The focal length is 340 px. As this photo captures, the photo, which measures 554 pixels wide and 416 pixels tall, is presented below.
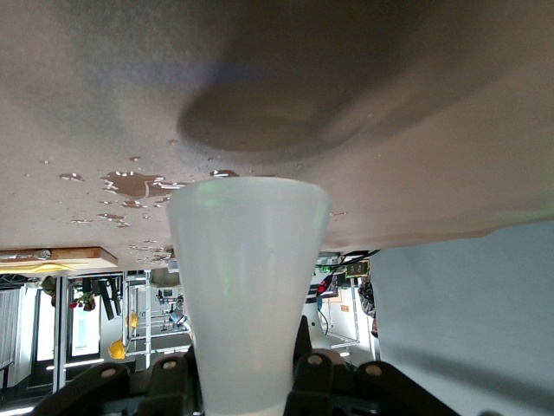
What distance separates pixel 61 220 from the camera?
27.4 cm

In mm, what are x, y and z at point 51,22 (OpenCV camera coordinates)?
(-46, -38, 67)

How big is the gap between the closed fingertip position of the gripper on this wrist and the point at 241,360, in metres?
0.05

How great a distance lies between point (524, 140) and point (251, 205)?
14.3 centimetres

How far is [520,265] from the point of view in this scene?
4.290 feet

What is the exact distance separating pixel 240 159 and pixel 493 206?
0.35 m

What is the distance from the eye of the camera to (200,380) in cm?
12.0

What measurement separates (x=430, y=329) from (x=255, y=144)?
1916mm

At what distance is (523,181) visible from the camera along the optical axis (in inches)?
10.13

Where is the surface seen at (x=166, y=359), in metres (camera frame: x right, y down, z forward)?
(-0.039, 0.053, 0.117)

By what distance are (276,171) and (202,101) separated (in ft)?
0.27

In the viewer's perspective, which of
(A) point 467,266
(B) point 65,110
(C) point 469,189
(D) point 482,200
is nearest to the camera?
(B) point 65,110

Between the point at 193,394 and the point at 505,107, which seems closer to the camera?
the point at 193,394

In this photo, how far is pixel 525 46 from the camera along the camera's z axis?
8.6cm

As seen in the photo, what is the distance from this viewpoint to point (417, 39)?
8.1cm

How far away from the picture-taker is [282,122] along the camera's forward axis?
121 millimetres

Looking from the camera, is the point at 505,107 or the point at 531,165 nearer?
the point at 505,107

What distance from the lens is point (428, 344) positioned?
1755mm

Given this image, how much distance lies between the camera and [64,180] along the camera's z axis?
6.69 inches

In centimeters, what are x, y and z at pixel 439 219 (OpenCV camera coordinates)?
(22.6, 1.5, 47.0)

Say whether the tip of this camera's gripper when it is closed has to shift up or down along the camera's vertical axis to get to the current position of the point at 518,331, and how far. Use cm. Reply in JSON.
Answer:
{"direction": "down", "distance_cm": 42.5}

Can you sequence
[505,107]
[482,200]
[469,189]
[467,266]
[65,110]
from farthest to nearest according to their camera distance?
1. [467,266]
2. [482,200]
3. [469,189]
4. [505,107]
5. [65,110]

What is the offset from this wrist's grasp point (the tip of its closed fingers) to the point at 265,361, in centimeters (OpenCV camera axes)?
(0.6, -0.9, -5.2)

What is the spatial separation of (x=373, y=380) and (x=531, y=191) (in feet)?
0.96

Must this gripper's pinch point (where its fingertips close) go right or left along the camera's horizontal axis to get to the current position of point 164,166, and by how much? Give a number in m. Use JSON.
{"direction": "left", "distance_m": 0.044}

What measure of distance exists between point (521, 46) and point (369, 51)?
4.0cm
